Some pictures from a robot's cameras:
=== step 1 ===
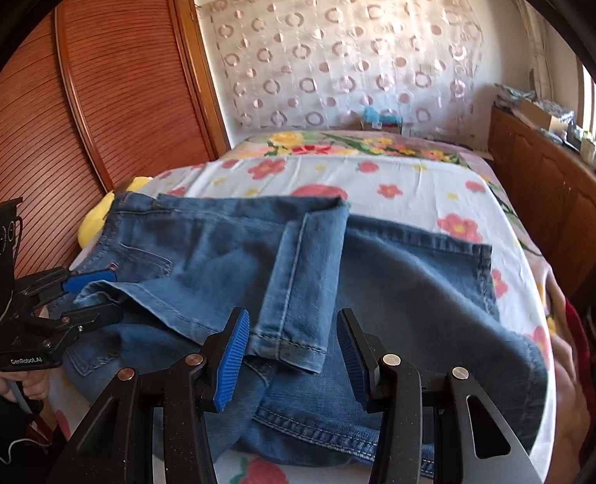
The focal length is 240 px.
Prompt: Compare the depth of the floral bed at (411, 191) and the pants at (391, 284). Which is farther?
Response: The floral bed, it's more distant.

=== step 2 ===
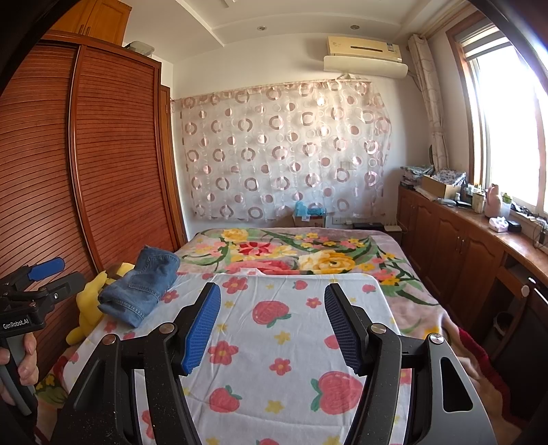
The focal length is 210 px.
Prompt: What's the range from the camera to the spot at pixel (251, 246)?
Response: About 1.36 m.

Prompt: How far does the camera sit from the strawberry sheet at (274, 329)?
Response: About 0.37 m from the camera.

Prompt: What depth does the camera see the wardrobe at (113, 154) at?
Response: 0.83 m or so.

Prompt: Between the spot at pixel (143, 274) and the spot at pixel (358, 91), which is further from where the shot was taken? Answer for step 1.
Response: The spot at pixel (358, 91) is the farther one.

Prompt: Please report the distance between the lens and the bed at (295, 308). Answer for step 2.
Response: That's 0.42 m.

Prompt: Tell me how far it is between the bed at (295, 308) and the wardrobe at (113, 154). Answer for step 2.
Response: Somewhere around 1.11 m.

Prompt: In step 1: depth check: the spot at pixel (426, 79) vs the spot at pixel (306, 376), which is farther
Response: I'd go with the spot at pixel (426, 79).

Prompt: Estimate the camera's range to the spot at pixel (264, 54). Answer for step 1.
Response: About 1.56 m.

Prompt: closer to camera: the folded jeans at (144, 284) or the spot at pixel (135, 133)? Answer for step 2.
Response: Should be the folded jeans at (144, 284).

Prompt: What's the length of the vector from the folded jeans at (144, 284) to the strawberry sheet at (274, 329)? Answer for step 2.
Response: I'd say 0.33 m.

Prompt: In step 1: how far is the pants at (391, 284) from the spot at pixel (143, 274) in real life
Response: It comes to 0.23 m.

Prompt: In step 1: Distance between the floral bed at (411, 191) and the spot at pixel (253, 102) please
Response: Roughly 2.09 m.

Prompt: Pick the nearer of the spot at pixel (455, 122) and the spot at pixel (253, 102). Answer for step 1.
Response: That would be the spot at pixel (455, 122).

